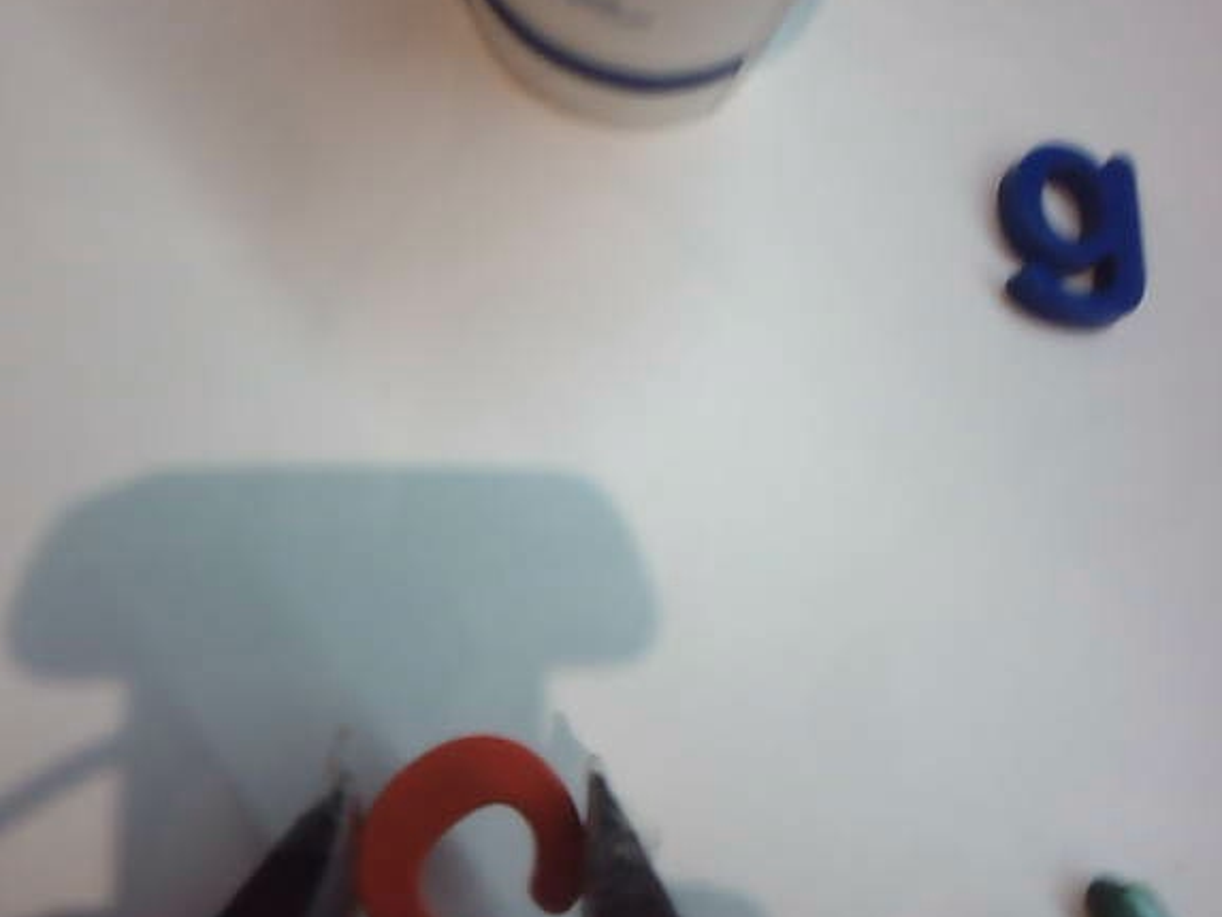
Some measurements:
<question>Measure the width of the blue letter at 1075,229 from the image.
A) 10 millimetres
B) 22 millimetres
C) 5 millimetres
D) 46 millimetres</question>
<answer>B</answer>
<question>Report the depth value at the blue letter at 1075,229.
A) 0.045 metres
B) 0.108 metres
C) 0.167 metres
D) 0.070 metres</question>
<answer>C</answer>
